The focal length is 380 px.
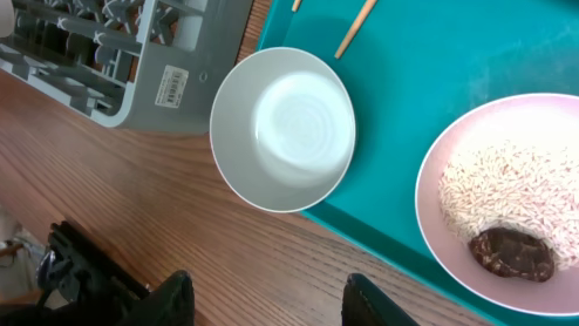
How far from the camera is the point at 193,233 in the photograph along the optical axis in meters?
0.39

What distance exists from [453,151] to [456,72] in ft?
0.18

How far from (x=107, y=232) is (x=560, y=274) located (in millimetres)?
434

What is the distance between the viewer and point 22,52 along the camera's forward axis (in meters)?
0.41

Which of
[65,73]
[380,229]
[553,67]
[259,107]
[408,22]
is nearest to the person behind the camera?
[553,67]

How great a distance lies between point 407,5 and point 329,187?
0.465ft

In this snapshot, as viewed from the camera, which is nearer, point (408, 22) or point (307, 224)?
point (408, 22)

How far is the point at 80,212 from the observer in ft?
1.53

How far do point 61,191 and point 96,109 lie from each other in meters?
0.25

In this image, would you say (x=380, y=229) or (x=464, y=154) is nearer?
(x=464, y=154)

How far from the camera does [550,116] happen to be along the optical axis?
22.8cm

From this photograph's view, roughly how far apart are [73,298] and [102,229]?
84 millimetres

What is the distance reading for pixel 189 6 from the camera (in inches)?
10.93

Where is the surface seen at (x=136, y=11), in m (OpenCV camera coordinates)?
(-0.163, -0.162, 0.391)

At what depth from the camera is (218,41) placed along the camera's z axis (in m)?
0.32

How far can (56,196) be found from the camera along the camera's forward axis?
485 millimetres

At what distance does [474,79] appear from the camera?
26.0cm

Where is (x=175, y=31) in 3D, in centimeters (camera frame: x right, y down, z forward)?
(-8.6, -9.9, 27.9)

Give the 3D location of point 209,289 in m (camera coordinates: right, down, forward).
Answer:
(-0.081, 0.126, 0.380)

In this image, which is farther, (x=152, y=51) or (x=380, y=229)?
(x=380, y=229)

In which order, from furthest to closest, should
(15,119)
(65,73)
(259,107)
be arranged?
1. (15,119)
2. (65,73)
3. (259,107)

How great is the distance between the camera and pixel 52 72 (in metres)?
0.34

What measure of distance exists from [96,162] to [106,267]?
124 mm
